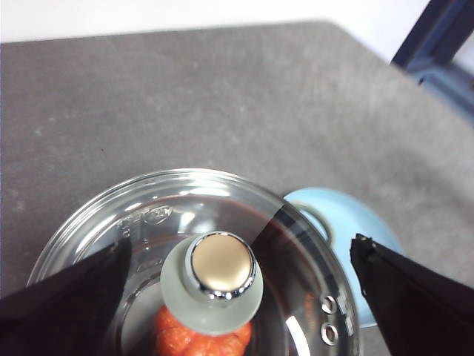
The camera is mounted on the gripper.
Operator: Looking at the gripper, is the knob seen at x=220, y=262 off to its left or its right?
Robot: left
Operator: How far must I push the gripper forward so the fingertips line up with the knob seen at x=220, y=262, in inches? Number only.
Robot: 2.6
